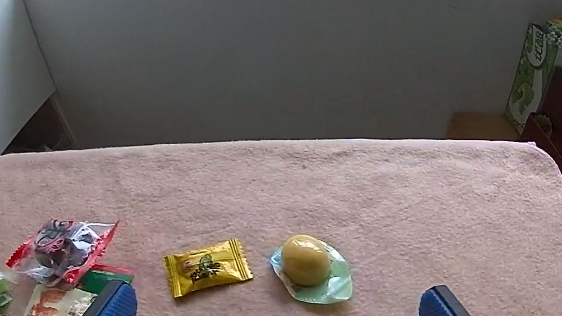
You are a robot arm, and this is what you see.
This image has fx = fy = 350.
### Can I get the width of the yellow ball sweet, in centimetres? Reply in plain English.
The yellow ball sweet measures 2.6 cm across.

